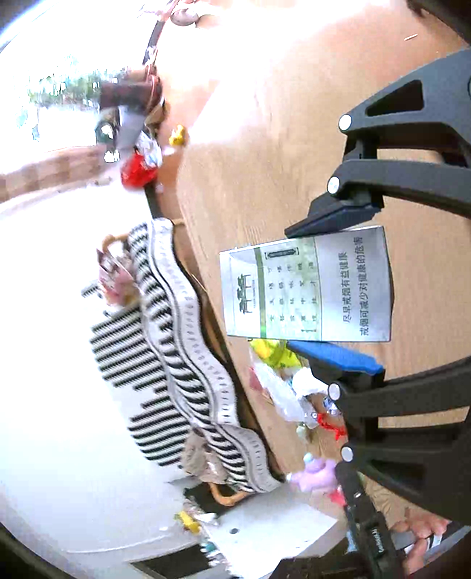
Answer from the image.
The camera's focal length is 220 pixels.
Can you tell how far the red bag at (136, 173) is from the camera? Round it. 1.83 m.
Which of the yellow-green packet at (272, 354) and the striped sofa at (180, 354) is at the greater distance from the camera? The striped sofa.
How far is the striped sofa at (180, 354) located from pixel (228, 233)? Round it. 0.72 m.
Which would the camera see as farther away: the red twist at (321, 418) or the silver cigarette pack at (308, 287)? The red twist.
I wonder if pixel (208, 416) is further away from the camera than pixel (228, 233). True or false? True.
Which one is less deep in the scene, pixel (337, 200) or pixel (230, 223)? Pixel (337, 200).
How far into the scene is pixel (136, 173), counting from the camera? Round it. 1.83 m.
